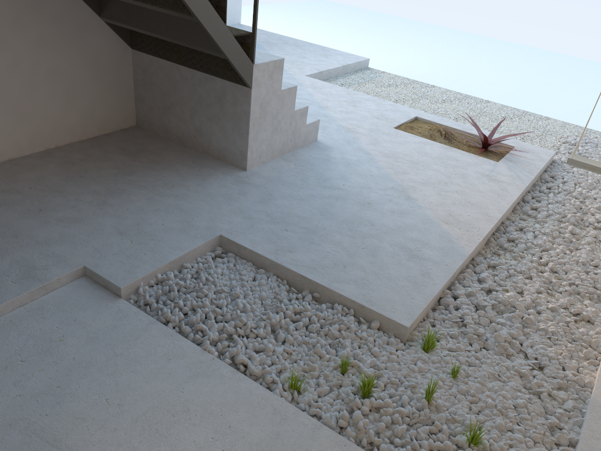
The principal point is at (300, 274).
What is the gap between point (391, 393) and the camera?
7.28 feet

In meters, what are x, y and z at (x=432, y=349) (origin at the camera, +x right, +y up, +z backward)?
(0.64, -0.36, -2.50)

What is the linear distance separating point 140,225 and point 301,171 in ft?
4.44

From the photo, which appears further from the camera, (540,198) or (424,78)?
(424,78)

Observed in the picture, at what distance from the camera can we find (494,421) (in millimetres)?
2166

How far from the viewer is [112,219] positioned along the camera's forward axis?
2.96 m

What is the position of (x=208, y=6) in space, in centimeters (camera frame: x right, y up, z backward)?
(-50, 144, -278)

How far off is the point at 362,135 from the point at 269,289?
7.87 ft

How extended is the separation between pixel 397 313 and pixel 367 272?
0.35m

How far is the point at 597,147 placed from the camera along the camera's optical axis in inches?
214

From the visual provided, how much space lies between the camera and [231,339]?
2.43 m

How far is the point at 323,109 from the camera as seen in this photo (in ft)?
16.7

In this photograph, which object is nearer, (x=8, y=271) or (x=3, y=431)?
(x=3, y=431)

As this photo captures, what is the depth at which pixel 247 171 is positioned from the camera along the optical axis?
370 centimetres

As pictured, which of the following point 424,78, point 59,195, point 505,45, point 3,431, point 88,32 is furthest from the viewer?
point 505,45

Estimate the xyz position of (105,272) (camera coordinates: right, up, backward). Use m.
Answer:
(-0.96, 0.01, -2.55)

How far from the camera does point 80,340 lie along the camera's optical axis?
7.33ft

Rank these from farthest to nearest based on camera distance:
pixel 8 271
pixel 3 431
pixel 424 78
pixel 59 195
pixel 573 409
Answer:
pixel 424 78 → pixel 59 195 → pixel 8 271 → pixel 573 409 → pixel 3 431

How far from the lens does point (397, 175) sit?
13.0 ft

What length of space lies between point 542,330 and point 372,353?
0.96 metres

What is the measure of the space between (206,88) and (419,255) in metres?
1.88

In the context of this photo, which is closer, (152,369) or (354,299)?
(152,369)

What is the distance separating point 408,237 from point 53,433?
2.20m
